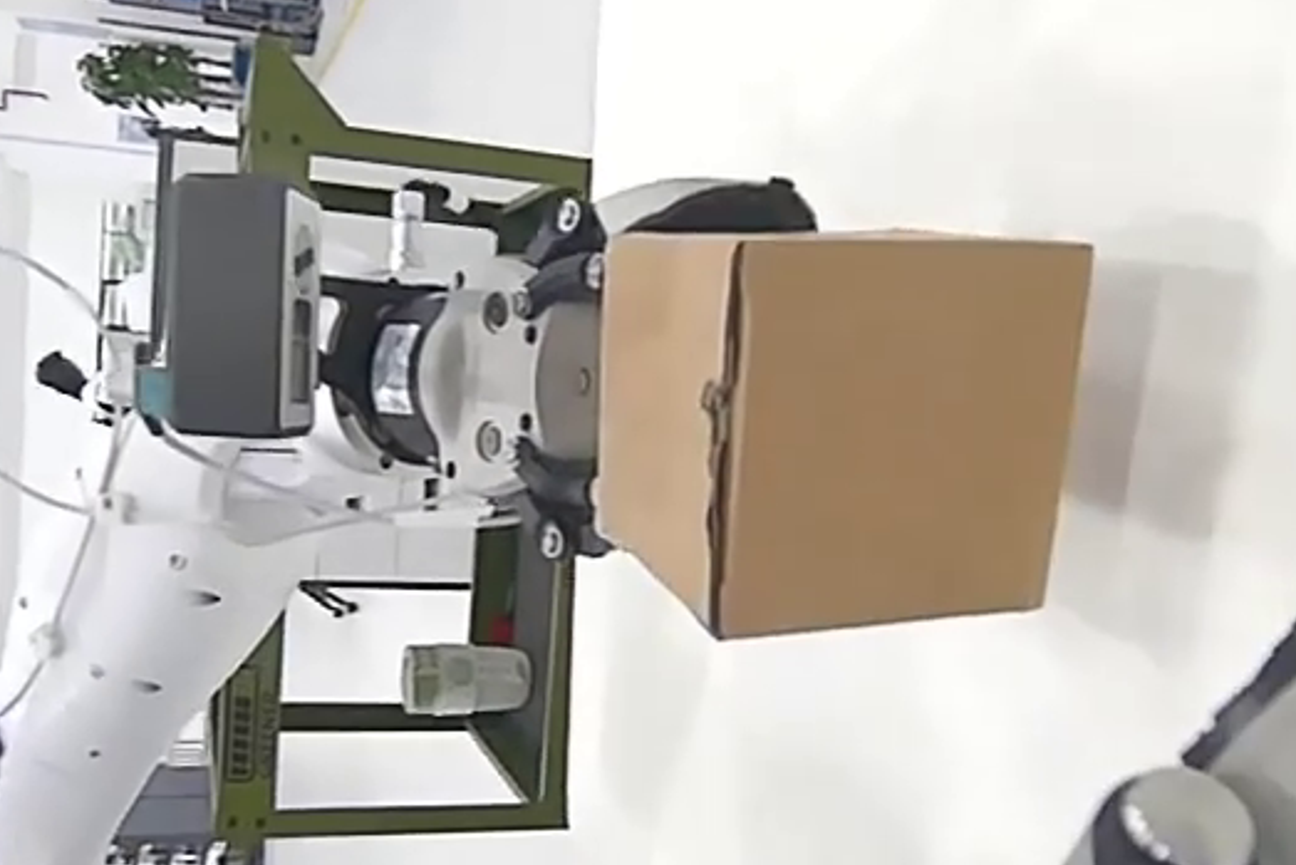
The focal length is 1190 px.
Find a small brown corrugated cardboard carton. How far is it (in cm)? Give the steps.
Position in the image: (831, 432)
Edge pixels: (845, 234), (845, 625)
Apparent size = 625 − 234 = 391 px
True size ≈ 8.3 cm
Distance = focal length × true size ÷ apparent size = 1190 × 8.3 ÷ 391 = 25.3 cm
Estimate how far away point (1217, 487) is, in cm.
26.3
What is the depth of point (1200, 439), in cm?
26.7
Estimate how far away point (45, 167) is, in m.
6.492
